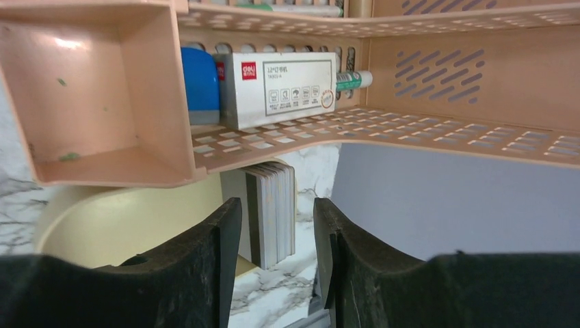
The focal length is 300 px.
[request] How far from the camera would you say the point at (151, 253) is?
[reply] about 3 inches
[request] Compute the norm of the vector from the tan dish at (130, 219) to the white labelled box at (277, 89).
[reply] about 6 inches
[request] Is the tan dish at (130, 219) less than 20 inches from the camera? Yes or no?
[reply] yes
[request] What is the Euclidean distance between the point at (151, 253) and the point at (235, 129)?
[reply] about 7 inches
